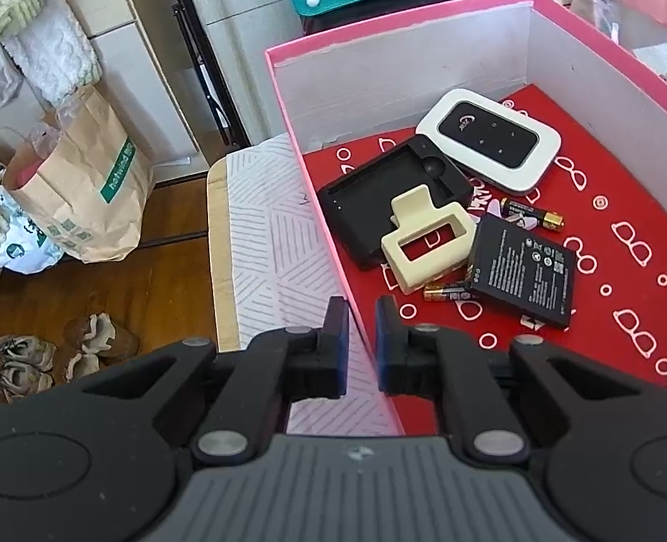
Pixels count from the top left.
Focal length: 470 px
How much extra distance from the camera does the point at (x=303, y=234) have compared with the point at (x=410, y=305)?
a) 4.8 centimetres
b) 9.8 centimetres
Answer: a)
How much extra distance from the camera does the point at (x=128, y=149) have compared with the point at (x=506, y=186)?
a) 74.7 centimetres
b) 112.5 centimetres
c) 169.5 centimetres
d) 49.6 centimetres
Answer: a)
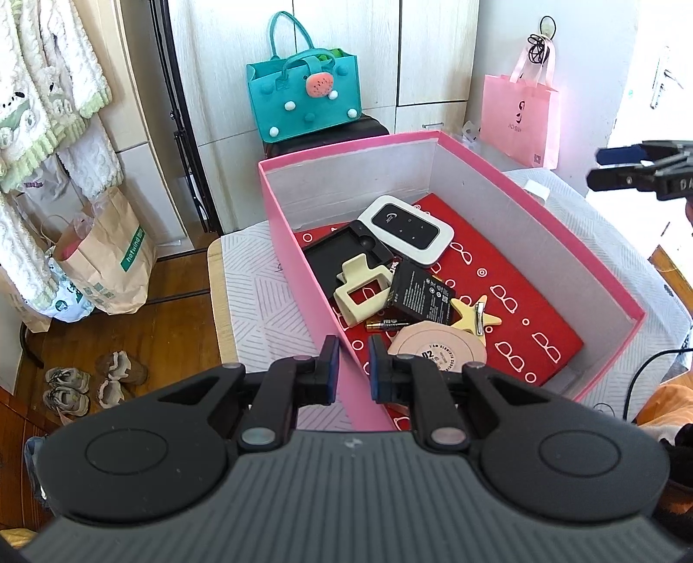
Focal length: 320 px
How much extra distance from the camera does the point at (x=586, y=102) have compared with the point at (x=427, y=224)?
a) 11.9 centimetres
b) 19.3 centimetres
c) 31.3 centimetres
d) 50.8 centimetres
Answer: c)
